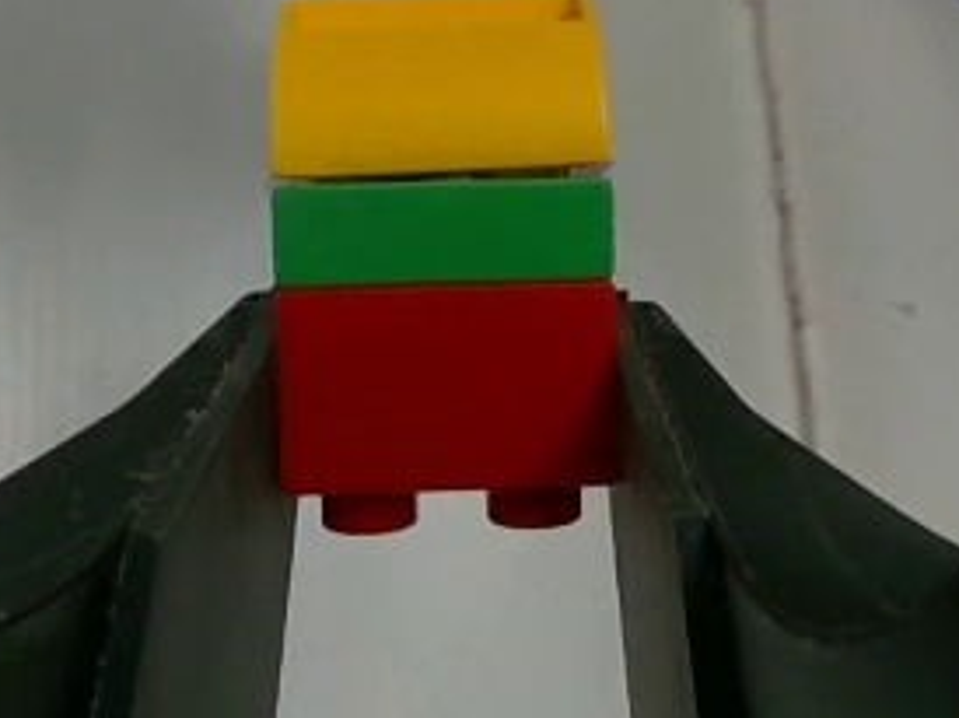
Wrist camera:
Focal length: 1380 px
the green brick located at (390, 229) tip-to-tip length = 31 mm.
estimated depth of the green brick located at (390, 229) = 126 mm.
